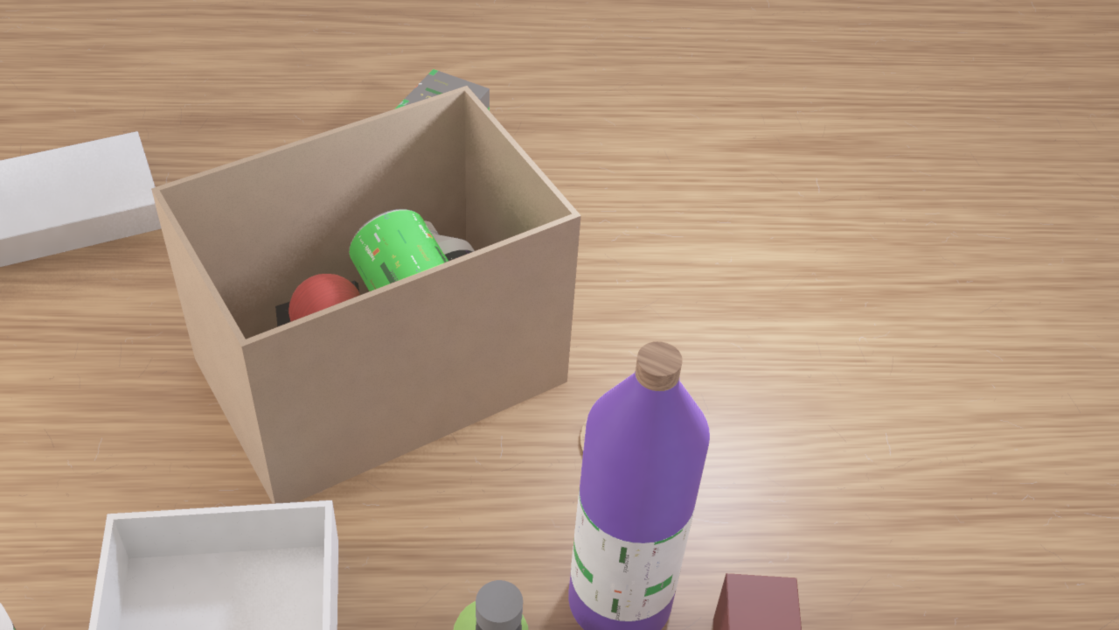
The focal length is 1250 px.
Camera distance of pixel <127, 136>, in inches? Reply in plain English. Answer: It's about 54 inches away.
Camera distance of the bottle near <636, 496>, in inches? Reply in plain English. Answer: It's about 34 inches away.
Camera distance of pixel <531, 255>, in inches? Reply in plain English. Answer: It's about 41 inches away.
